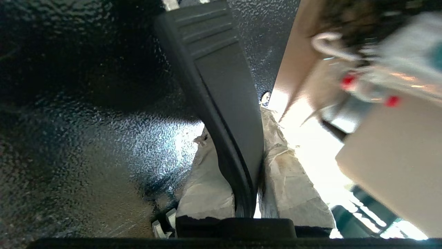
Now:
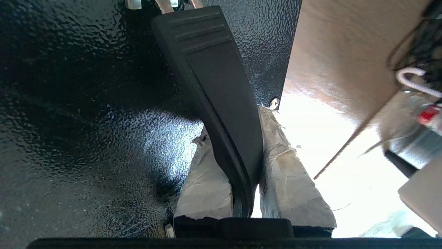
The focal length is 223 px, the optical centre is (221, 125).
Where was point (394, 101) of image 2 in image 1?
[316, 70]
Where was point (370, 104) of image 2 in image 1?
[294, 76]
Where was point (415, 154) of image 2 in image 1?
[347, 118]
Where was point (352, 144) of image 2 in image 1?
[284, 120]
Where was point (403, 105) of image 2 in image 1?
[326, 73]
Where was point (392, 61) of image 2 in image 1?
[304, 27]
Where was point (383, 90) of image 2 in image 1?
[303, 60]
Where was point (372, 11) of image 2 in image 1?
out of view
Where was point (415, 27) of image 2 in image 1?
out of view
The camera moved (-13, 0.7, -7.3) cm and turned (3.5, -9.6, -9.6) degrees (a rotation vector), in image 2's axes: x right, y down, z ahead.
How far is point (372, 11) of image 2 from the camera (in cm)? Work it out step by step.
In image 1: out of view, so can't triangulate
Depth ~ 49.7 cm
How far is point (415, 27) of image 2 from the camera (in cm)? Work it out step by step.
In image 1: out of view, so can't triangulate
Depth ~ 56.6 cm
